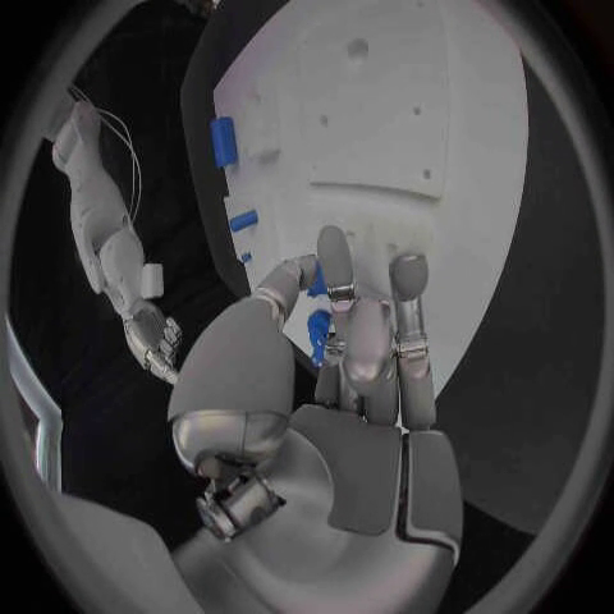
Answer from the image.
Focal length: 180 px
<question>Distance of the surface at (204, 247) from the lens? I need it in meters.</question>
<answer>0.915</answer>
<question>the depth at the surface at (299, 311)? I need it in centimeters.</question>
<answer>26.3</answer>
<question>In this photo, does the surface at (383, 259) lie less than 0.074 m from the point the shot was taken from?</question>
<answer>No</answer>
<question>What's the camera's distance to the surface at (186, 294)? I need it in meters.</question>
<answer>0.919</answer>
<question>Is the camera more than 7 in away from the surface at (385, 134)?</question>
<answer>No</answer>
